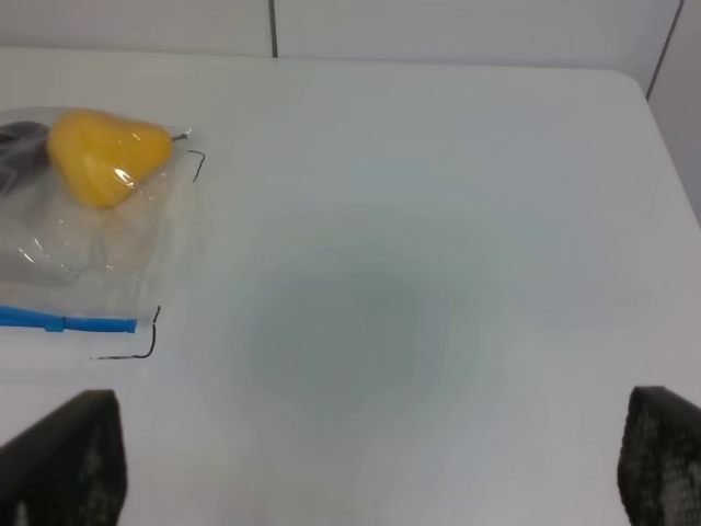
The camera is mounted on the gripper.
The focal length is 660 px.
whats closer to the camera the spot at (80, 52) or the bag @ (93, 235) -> The bag @ (93, 235) sits closer.
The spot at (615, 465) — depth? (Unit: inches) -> Depth: 15.4 in.
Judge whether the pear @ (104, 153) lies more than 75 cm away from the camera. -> no
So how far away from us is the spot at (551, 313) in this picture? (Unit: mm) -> It's 466 mm away.
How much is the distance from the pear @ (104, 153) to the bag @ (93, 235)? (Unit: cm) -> Roughly 6.4 cm in a straight line.
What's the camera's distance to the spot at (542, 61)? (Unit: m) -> I'd estimate 0.691 m.
